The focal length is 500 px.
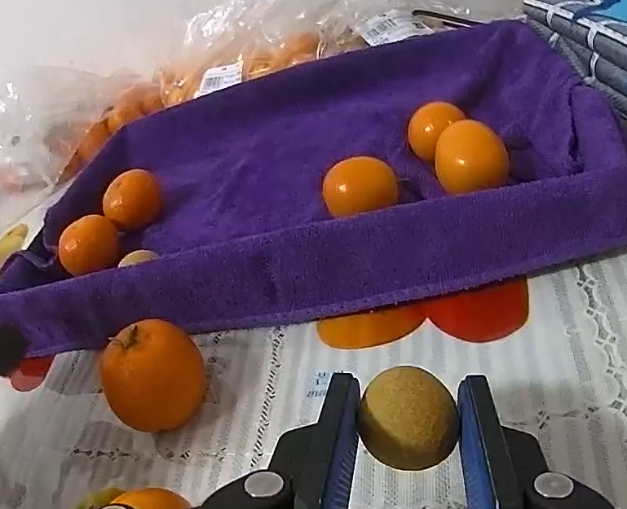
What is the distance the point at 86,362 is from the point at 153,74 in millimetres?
385

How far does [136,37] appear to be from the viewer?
52.3cm

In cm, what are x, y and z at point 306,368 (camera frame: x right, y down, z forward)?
(-0.3, 4.3, 18.7)

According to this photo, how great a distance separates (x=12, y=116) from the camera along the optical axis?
36.8cm

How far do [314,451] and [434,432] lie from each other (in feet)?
0.091

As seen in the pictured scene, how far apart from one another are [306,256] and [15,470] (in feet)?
0.594

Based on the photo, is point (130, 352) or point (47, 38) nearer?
point (130, 352)

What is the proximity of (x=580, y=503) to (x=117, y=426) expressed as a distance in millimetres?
187

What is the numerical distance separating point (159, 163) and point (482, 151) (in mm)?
266

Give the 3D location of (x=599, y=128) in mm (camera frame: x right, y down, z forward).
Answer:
(116, -54, 178)

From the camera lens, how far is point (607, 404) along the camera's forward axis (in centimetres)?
12.8

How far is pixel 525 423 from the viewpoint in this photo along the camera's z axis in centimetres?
13.6

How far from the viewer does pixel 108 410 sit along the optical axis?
0.208 m

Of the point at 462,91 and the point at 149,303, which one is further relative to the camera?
the point at 462,91

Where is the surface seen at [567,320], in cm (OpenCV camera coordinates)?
(8.7, 2.3, 15.7)

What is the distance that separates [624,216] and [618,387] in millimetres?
65

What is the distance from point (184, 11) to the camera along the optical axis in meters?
0.494

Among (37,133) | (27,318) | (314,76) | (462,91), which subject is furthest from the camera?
(37,133)

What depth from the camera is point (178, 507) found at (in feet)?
0.493

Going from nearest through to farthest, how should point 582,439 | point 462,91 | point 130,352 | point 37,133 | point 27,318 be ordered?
1. point 582,439
2. point 130,352
3. point 27,318
4. point 462,91
5. point 37,133

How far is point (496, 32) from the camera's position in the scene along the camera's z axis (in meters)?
0.295

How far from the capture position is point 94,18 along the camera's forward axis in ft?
1.684
